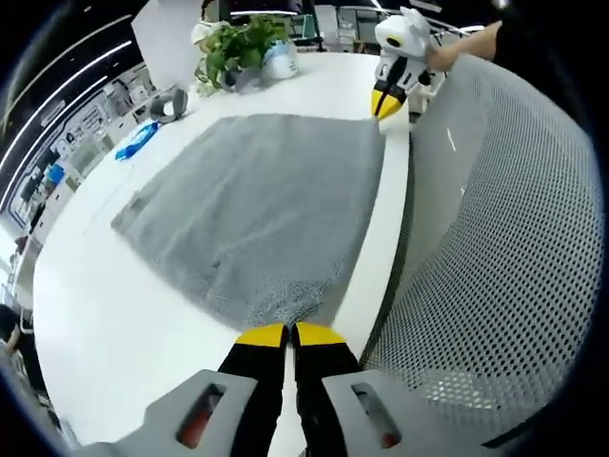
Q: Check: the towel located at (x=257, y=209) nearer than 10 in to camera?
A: Yes.
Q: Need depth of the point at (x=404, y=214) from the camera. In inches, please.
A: 7.7 in.
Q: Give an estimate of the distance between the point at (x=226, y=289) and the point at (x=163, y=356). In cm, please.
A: 10.1 cm.
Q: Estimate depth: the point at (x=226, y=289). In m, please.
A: 0.167 m.
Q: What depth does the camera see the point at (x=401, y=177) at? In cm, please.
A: 22.2 cm.
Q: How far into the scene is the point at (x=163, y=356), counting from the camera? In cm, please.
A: 13.3 cm.
